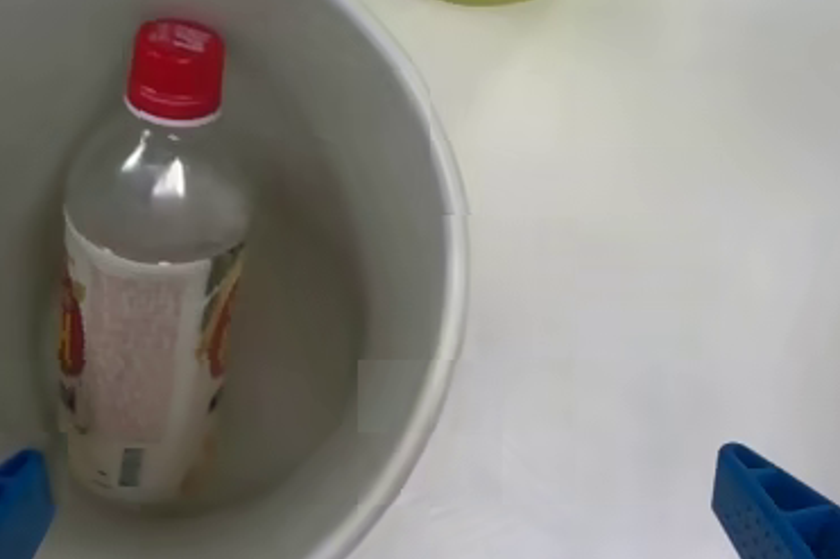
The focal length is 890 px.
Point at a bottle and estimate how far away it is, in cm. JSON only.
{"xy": [157, 222], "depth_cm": 31.1}
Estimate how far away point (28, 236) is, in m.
0.385
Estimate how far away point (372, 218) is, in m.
0.333
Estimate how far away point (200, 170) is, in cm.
31.4
